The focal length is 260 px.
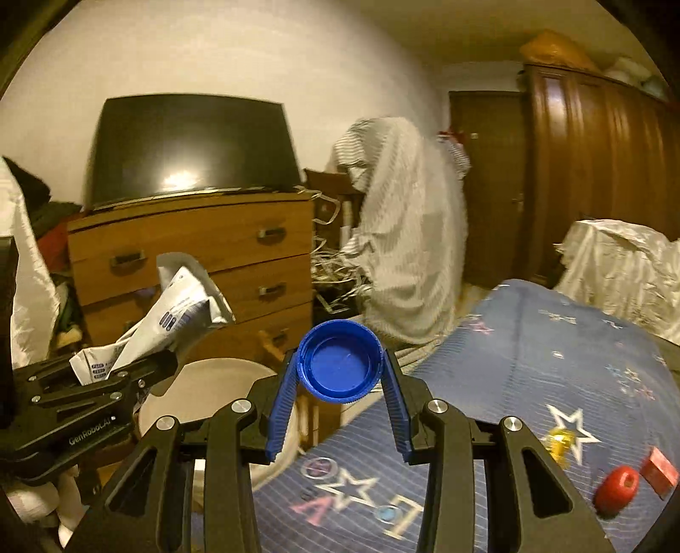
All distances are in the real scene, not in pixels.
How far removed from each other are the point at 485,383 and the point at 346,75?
160.4cm

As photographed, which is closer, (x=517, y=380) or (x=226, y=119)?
(x=517, y=380)

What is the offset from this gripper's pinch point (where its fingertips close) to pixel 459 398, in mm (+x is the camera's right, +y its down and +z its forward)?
(194, 134, 239)

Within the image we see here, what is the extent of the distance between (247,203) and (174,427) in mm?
646

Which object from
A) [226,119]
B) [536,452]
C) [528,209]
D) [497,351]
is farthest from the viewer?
[528,209]

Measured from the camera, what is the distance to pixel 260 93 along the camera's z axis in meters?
0.854

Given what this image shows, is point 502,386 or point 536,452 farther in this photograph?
point 502,386

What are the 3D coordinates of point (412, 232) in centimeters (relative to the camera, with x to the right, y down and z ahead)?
(35.1, -29.2, 119.6)

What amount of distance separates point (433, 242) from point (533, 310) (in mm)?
746

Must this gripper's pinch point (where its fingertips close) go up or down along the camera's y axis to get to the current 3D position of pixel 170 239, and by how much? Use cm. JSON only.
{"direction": "up", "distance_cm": 16.0}

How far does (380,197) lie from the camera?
117.1cm

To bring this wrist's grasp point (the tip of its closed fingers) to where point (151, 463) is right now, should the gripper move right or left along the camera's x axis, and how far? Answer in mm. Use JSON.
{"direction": "left", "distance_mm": 58}

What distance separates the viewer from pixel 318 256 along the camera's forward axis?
108.3cm

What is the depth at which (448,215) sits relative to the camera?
4.886ft

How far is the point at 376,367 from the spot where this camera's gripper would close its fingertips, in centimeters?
2.2

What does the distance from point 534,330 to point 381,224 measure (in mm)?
794

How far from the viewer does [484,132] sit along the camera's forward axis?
5.920ft

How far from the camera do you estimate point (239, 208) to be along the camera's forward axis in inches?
23.95

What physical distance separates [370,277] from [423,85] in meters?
1.940

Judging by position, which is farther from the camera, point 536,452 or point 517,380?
point 517,380

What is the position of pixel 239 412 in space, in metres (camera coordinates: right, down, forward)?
(-0.033, 0.039, 0.077)

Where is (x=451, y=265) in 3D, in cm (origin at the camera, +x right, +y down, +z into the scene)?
(68.2, -17.0, 148.2)

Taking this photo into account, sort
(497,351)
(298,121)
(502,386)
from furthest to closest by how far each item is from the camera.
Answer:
(298,121)
(497,351)
(502,386)

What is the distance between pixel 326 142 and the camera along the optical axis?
1.189 metres

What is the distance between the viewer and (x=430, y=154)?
134.7 centimetres

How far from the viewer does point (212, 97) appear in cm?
69.6

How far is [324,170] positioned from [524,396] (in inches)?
49.64
